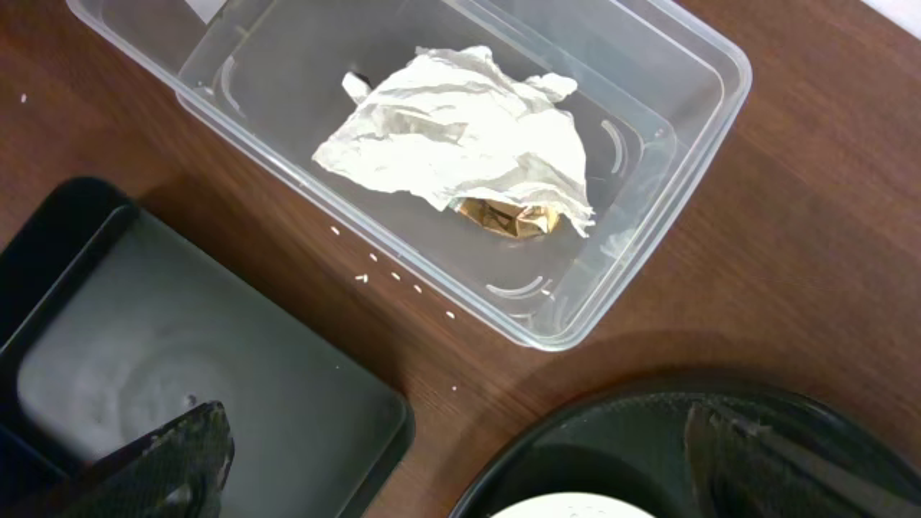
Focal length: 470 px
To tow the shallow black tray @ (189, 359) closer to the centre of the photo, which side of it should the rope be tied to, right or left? Right.
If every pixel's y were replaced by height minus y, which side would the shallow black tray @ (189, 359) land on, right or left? Left.
